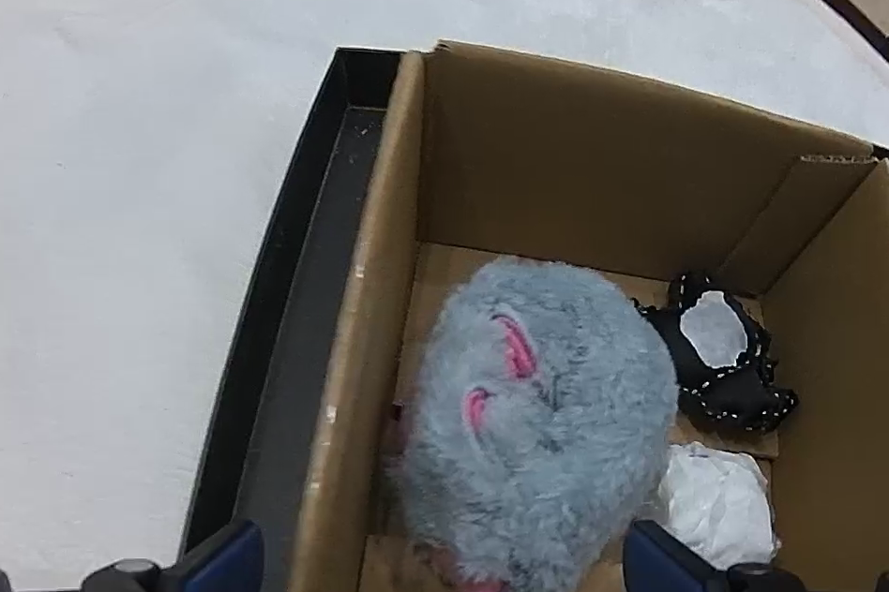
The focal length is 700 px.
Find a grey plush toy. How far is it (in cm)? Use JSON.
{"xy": [539, 414], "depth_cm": 17.3}
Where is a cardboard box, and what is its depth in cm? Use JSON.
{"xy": [628, 178], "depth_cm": 21.5}
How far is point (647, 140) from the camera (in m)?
0.199
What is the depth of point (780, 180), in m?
0.202
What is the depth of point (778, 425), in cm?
22.8
